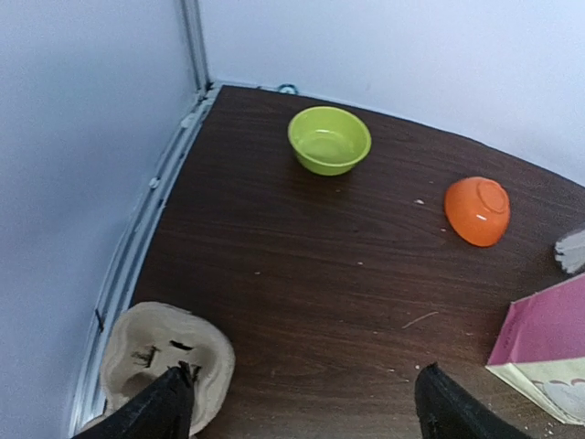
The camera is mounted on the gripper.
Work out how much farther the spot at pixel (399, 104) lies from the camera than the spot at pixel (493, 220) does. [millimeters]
128 mm
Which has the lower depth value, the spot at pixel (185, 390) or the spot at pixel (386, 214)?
the spot at pixel (185, 390)
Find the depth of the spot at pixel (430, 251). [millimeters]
404 mm
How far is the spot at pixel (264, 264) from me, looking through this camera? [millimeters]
376 mm
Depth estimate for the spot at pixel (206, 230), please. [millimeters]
389 mm
